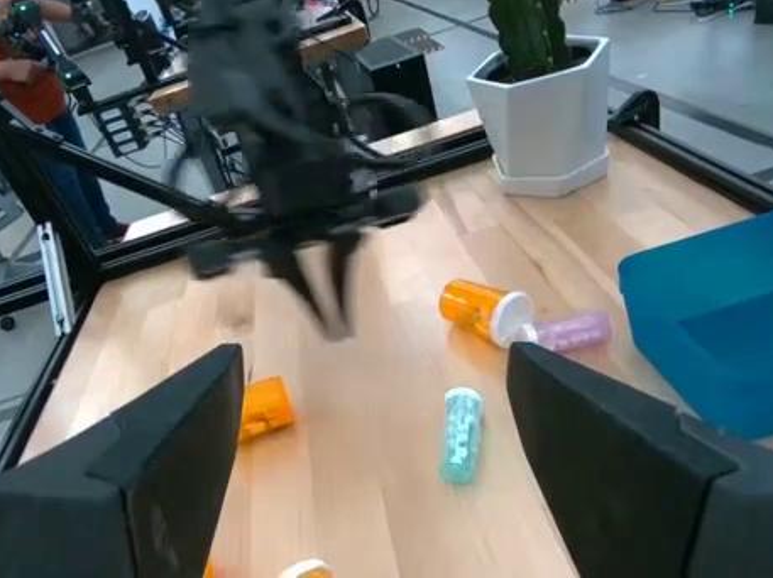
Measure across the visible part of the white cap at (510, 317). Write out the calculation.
True size ≈ 4.8 cm
Opposite edges: (494, 342), (527, 295)
Apparent size = √((527 - 494)² + (342 - 295)²) = 57 px
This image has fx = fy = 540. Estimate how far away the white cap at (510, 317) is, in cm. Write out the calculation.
Distance = focal length × true size / apparent size = 540 × 4.8 / 57 = 45.5 cm
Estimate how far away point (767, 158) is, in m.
2.073
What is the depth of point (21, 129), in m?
0.666
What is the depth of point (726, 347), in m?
0.384
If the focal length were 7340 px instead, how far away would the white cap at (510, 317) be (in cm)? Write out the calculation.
Distance = focal length × true size / apparent size = 7340 × 4.8 / 57 = 618.1 cm
